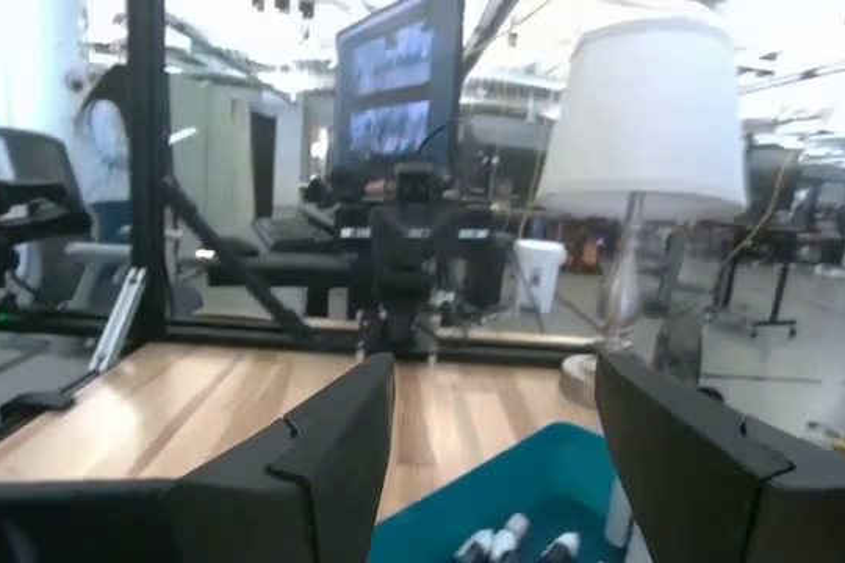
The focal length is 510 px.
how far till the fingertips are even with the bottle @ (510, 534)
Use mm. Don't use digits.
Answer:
one hundred ninety-four millimetres
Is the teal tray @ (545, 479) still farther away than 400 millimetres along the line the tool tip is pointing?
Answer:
no
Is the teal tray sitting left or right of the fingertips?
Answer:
right
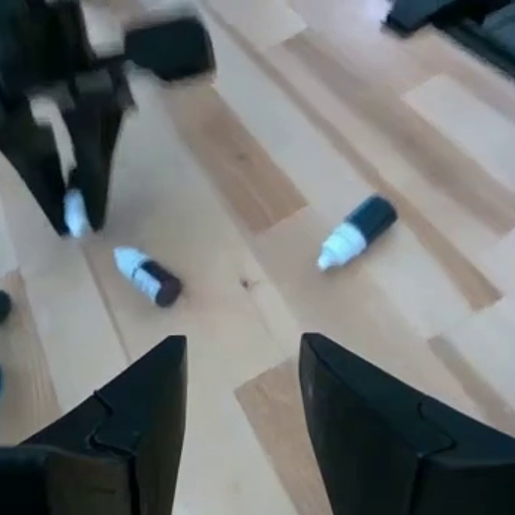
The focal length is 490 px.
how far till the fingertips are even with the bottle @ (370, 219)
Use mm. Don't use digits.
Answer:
one hundred forty-five millimetres
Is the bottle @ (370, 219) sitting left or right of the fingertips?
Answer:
right
